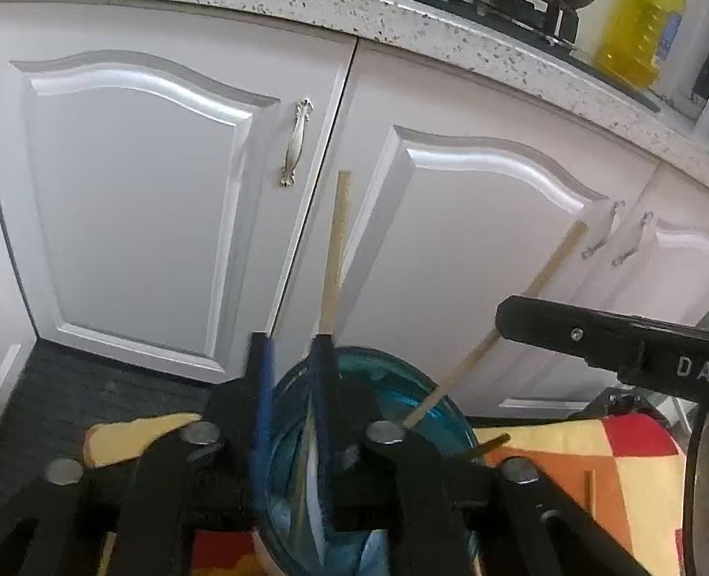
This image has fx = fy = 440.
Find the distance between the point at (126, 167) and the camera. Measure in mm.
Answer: It's roughly 474 millimetres from the lens.
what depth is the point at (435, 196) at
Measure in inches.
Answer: 20.7 inches from the camera.
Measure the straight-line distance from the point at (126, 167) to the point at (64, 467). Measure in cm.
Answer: ~50.3 centimetres
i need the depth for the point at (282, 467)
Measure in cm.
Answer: I'd say 19.8 centimetres.
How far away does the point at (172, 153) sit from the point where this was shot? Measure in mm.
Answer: The point at (172, 153) sits about 465 millimetres away.
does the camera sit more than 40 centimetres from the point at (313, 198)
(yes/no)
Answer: Yes
